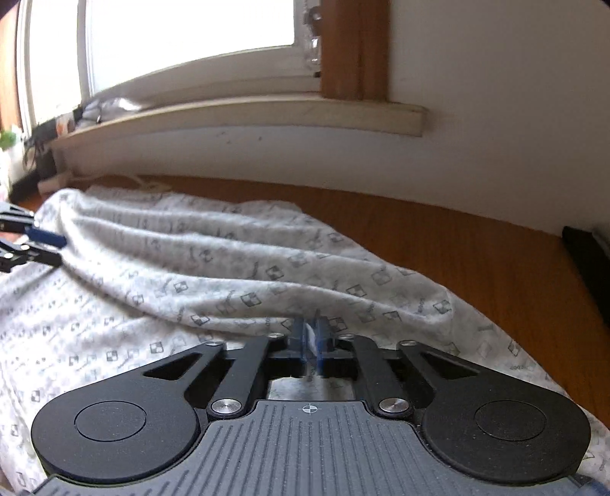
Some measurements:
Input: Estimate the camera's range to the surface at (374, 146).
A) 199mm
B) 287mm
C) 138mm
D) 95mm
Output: B
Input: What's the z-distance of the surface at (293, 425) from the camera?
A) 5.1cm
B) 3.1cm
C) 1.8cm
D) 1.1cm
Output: A
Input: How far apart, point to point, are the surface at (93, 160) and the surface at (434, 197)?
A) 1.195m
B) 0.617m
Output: B
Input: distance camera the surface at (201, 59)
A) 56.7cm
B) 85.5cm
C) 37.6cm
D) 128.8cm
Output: C
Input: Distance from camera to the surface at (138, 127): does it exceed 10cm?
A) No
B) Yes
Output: B
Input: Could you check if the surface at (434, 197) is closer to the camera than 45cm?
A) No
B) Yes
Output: B
